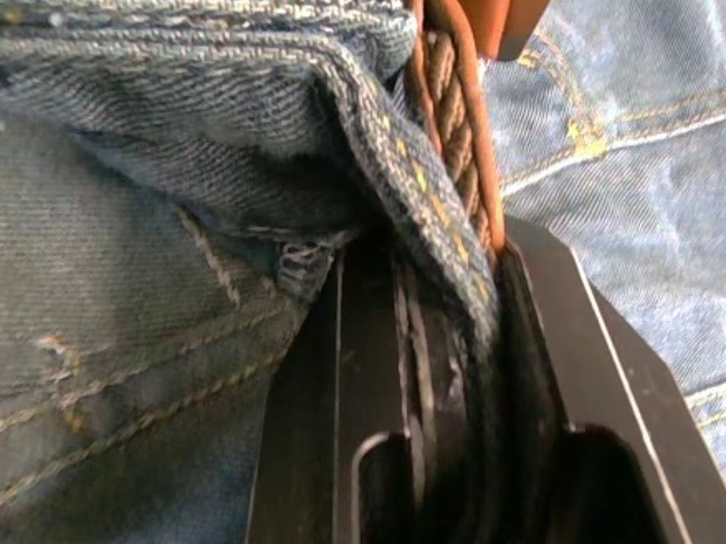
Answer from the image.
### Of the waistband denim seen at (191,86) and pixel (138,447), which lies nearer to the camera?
waistband denim seen at (191,86)

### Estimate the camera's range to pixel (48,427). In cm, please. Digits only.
8.8

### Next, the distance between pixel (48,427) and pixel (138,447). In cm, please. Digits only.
1.2

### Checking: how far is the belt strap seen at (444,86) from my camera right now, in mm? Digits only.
76

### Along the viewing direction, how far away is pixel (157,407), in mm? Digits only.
96

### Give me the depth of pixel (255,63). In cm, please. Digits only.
6.3

